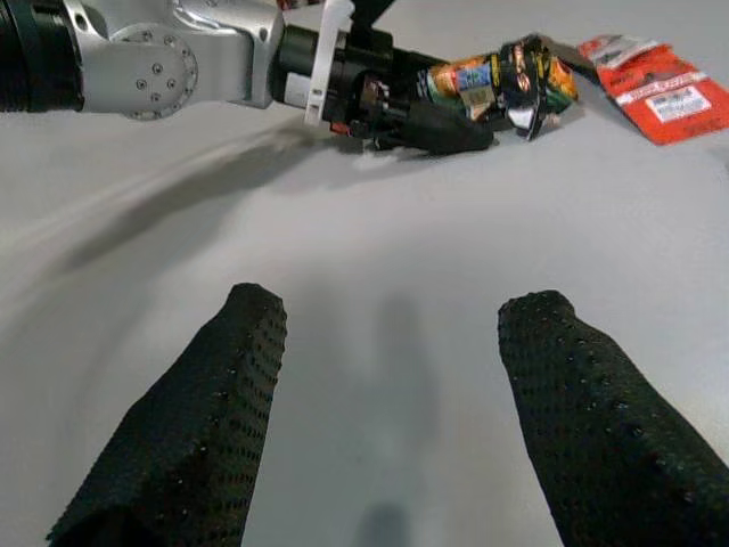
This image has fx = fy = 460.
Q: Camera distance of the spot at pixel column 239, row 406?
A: ~7.0 cm
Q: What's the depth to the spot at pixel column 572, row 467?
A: ~7.1 cm
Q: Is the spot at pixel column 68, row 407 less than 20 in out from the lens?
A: yes
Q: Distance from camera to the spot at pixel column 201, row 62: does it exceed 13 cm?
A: yes
